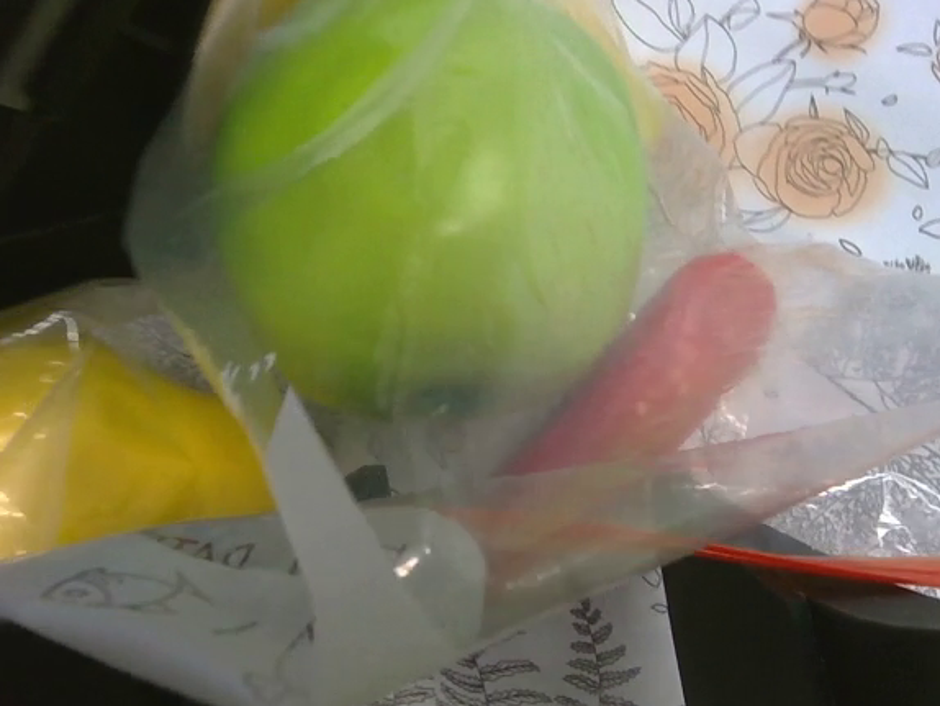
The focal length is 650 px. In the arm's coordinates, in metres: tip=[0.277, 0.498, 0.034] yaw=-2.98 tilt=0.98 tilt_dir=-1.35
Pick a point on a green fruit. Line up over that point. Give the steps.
Green fruit: pixel (431, 159)
Going straight down, the gripper lands at: (522, 481)
Gap right in the picture ≈ -0.009 m
Gap up in the picture ≈ 0.050 m
Picture right, in the arm's axes = (cos(yaw), sin(yaw)) = (cos(-2.98), sin(-2.98)) = (-0.987, -0.161)
Picture up, in the arm's axes = (-sin(yaw), cos(yaw)) = (0.161, -0.987)
Move = gap right × picture right + gap up × picture up = -0.009 × (-0.987, -0.161) + 0.050 × (0.161, -0.987) = (0.017, -0.048) m
New position = tip + move = (0.277, 0.498) + (0.017, -0.048) = (0.294, 0.450) m
Length of the move = √(0.017² + (-0.048)²) = 0.051 m
Lined up already (within 0.02 m)? 0.051 ≥ 0.02, so no
